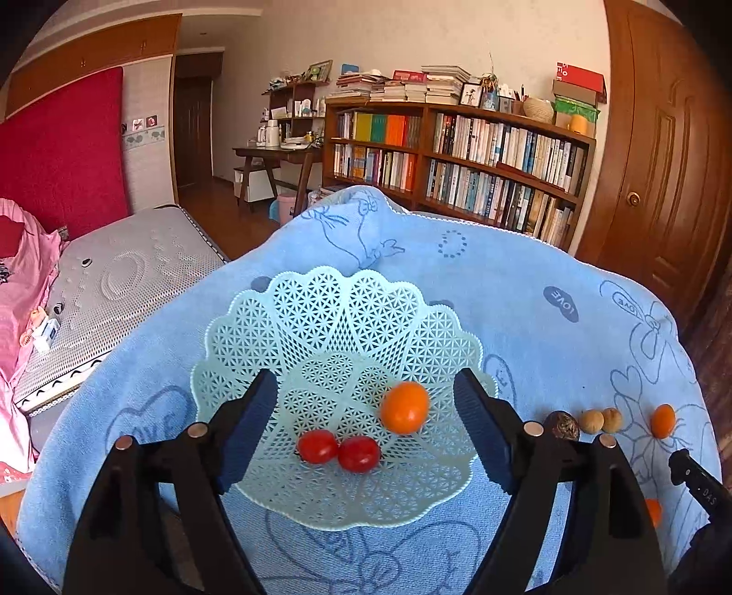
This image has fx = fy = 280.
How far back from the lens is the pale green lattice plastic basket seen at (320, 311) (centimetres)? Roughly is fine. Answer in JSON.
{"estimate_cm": 26}
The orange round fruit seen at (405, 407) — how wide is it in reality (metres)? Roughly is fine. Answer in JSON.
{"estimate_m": 0.04}
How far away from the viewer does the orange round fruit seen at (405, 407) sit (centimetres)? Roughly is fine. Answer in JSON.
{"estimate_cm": 19}
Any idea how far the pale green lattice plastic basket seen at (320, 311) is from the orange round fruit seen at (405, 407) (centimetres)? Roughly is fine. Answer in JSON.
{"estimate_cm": 12}
